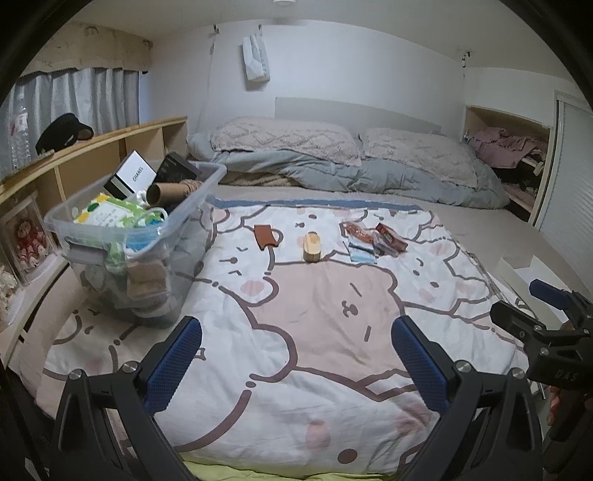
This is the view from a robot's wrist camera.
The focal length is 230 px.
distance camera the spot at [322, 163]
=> About 92.8 cm.
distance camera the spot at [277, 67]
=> About 100.7 cm.
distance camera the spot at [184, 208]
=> About 27.9 cm.
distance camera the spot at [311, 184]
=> About 93.7 cm.
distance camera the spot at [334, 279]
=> About 45.6 cm.
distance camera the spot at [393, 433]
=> About 19.2 cm.
